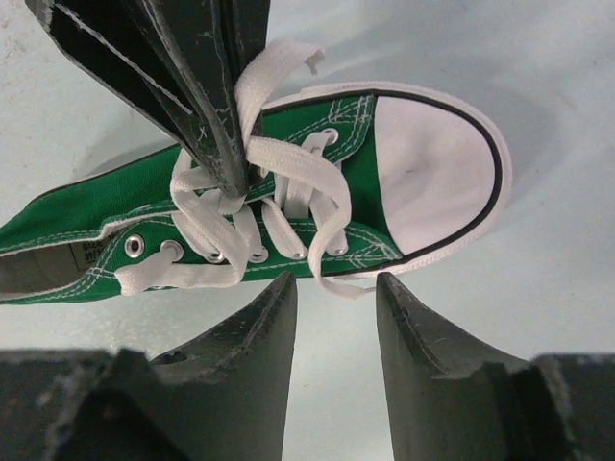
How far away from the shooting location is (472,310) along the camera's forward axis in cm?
21.6

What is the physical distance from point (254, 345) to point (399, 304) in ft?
0.134

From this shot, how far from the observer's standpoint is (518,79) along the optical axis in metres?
0.193

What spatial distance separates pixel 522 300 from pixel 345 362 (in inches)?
4.03

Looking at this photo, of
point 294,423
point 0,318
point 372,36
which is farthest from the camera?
point 0,318

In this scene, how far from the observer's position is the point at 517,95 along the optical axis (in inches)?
7.66

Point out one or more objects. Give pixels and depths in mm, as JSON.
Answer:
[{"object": "white toe cap", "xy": [430, 168], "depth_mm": 169}]

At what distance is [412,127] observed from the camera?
0.172m

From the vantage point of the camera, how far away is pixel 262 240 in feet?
0.574

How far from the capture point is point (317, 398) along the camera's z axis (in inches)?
9.58

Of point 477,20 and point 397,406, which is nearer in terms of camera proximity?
point 397,406

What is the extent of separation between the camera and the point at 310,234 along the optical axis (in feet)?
0.568

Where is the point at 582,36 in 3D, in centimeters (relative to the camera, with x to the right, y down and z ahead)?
(13.0, -9.2, 18.4)

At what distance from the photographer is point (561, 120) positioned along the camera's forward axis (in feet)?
0.629

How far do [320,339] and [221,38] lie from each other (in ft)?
0.561

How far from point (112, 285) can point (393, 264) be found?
125 millimetres

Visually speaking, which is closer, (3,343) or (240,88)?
(240,88)

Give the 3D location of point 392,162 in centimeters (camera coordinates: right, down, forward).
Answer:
(3.6, -2.8, 17.2)
